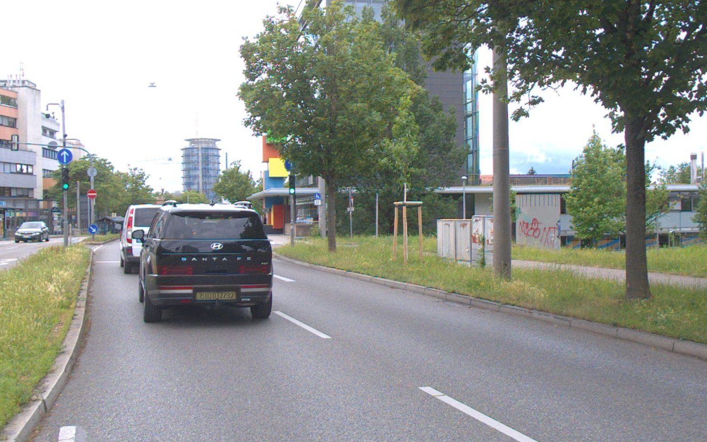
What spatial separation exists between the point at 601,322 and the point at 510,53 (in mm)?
4725

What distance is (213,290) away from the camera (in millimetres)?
10134

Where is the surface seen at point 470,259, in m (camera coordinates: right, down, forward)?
(3.09, 0.96, 19.72)

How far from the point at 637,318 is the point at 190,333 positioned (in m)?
5.92

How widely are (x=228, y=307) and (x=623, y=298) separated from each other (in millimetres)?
6150

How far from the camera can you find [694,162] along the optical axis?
76627 mm

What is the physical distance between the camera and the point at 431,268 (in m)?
18.1

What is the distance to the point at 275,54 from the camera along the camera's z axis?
24.9 metres

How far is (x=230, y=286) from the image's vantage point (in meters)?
10.2

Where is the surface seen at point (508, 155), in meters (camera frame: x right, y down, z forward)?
(3.27, -1.32, 15.73)

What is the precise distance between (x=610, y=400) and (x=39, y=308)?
759 cm

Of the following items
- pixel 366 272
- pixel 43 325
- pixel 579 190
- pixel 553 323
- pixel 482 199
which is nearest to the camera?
pixel 43 325

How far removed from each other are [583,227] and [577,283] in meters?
36.5

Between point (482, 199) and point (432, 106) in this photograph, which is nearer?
point (432, 106)

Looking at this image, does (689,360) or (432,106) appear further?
(432,106)

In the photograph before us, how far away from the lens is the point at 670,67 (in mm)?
10695

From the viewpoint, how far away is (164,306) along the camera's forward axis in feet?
32.8

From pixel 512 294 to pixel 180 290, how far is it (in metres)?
5.90

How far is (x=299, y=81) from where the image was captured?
25209mm

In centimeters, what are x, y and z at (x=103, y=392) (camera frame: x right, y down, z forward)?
(-221, 144, 662)

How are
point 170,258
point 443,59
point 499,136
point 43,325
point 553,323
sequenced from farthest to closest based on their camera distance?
point 499,136 > point 443,59 > point 553,323 > point 170,258 > point 43,325

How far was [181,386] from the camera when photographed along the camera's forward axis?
6.82 meters

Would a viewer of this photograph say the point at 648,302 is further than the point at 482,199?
No
